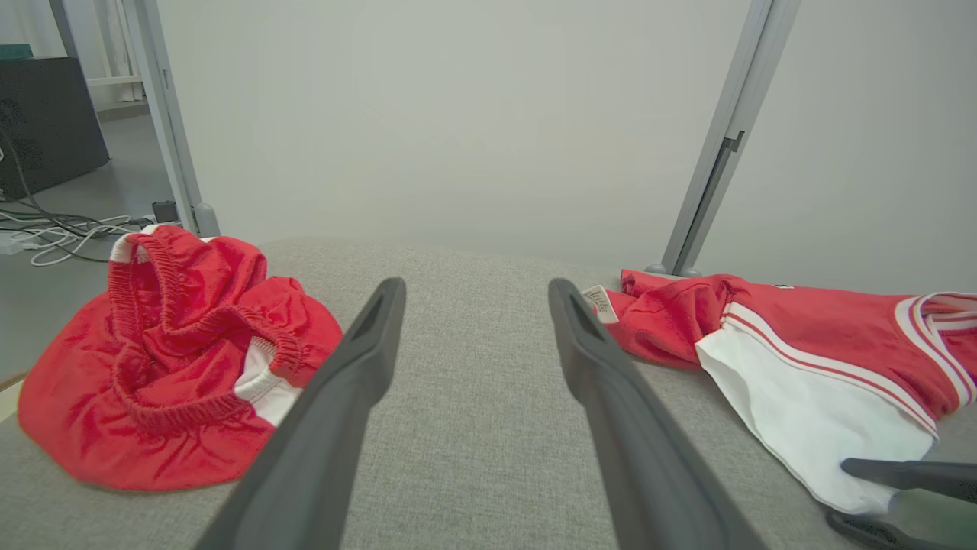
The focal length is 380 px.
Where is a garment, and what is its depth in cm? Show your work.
Pixel: (171, 375)
Edge pixels: (90, 482), (258, 250)
Apparent size = sqrt((258 - 90)^2 + (482 - 250)^2) = 286 px
Physical size: about 17.4 cm
Distance from the camera = focal length * physical size / apparent size = 380 * 17.4 / 286 = 23.1 cm
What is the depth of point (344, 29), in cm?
61.6
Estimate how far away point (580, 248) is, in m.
0.745
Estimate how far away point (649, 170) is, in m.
0.657
